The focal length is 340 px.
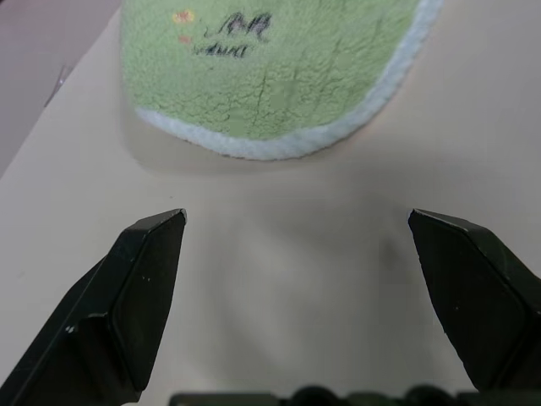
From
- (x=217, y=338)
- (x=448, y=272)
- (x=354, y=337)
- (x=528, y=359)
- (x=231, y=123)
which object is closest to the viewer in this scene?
(x=528, y=359)

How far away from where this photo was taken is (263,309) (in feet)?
0.405

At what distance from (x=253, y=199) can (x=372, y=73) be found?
0.070 meters

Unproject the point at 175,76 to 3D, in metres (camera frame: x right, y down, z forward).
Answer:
(-0.049, -0.066, 0.173)

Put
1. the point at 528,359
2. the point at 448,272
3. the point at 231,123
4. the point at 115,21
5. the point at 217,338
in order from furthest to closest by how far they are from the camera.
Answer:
1. the point at 115,21
2. the point at 231,123
3. the point at 217,338
4. the point at 448,272
5. the point at 528,359

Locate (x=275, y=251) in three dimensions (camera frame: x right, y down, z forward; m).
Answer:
(0.003, 0.018, 0.129)

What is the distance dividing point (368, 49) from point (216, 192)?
3.48 inches

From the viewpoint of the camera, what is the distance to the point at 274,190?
0.139m

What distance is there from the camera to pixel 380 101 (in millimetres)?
129

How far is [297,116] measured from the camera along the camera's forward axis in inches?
5.53

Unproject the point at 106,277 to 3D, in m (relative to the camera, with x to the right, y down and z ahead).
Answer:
(-0.032, 0.014, 0.065)

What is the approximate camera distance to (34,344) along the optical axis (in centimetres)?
5.5

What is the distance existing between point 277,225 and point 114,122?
0.140m

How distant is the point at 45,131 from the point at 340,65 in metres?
0.233

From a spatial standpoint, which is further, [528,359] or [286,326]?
[286,326]

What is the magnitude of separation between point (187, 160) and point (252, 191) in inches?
1.78

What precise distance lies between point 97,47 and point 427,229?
0.276 m

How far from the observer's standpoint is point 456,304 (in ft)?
0.255

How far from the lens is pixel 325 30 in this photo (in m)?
0.145

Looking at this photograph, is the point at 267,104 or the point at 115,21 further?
the point at 115,21

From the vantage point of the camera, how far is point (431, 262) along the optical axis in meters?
0.088

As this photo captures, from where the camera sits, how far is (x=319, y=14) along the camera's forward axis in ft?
0.490

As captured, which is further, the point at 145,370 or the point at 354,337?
the point at 354,337
